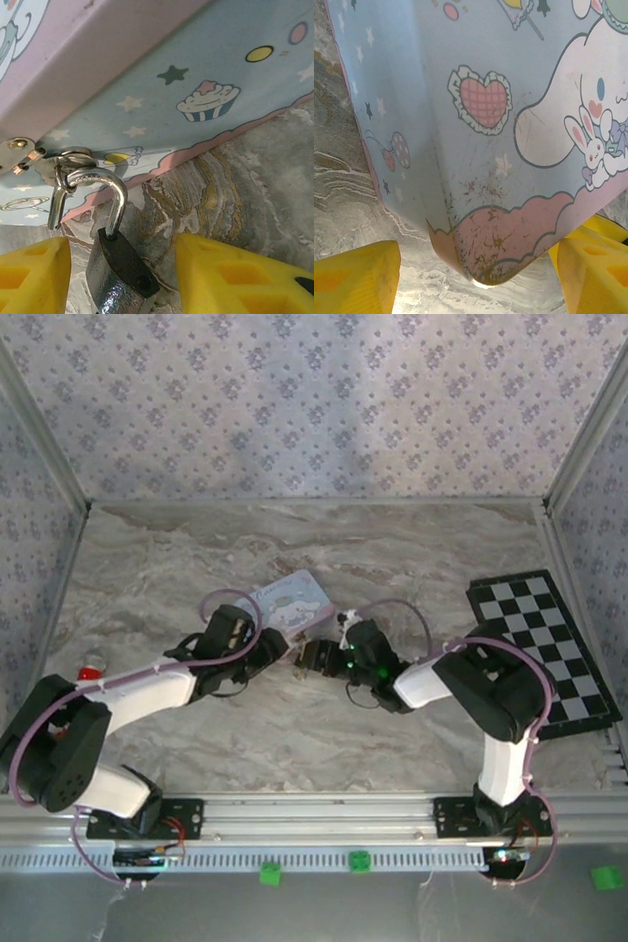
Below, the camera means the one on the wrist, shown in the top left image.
The lateral move that lines the hand up with the metal hasp located at <8, 153> is 32 millimetres left.
Distance from the claw tips to the padlock located at <119, 269> is estimated at 10 millimetres.
